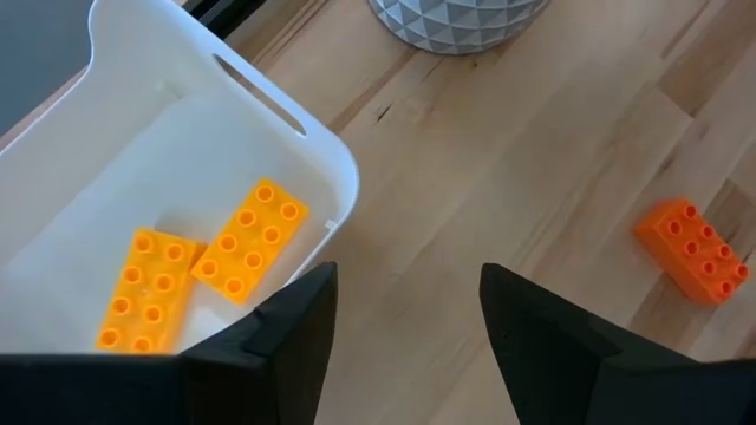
For the red-orange block, what's the left/right correction for the gripper?
A. left by 186 mm
B. right by 186 mm
B
The white bin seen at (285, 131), relative to the gripper: left side or right side?
A. left
B. right
A
Is the gripper going to be short of the red-orange block even after moving 55 mm in the direction it points?
A. No
B. Yes
B
160 mm forward along the gripper axis — would that still leave it short of the white bin?
A. No
B. Yes
A
Up or down from the gripper's aim in the wrist cam: how far to the white bin?
A. up by 27 mm
B. down by 27 mm
A
